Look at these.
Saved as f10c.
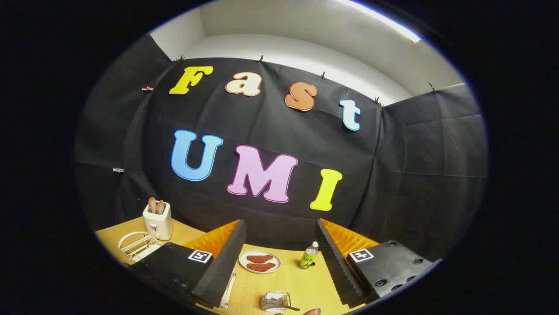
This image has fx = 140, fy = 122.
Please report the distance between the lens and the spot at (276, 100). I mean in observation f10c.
Approximately 78.1 cm.
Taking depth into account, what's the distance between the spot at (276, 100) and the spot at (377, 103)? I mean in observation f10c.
Around 86.3 cm.
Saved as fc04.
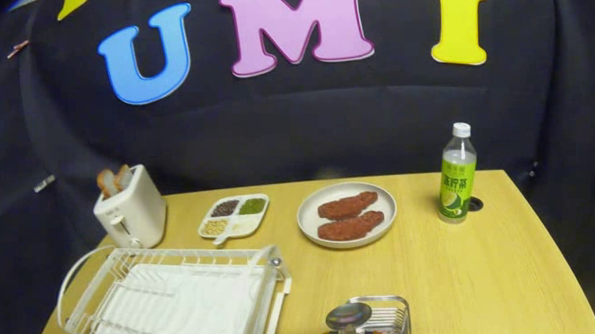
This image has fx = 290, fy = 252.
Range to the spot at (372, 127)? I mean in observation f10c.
Somewhere near 89.4 cm.
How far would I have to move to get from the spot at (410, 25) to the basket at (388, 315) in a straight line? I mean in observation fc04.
70.3 cm or so.
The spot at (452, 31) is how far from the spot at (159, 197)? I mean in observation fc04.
approx 90.0 cm
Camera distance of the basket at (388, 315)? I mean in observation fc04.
Around 32.4 cm.
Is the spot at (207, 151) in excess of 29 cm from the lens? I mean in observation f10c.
Yes.
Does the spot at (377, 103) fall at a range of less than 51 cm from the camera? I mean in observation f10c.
No.
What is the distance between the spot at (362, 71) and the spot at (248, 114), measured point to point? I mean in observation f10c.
My estimate is 118.0 cm.
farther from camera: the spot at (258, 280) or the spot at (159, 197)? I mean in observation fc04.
The spot at (159, 197) is more distant.
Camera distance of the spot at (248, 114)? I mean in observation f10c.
75.5 cm from the camera.
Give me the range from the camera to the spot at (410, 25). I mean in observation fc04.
I'd estimate 60.0 cm.
